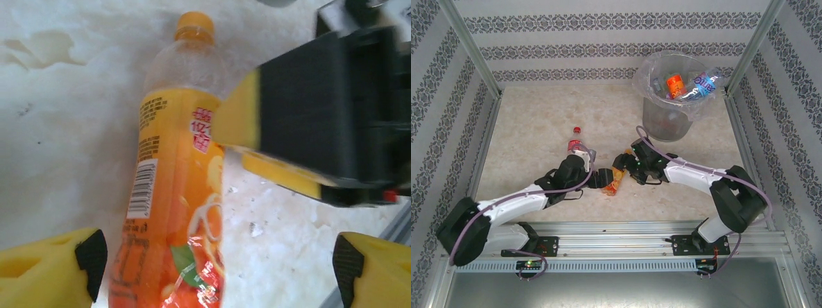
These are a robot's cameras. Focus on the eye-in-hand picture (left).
sideways offset of the orange juice bottle at (x=177, y=204) from fingertips: Left 2.2 centimetres
end effector approach offset of the orange juice bottle at (x=177, y=204): 4.3 centimetres
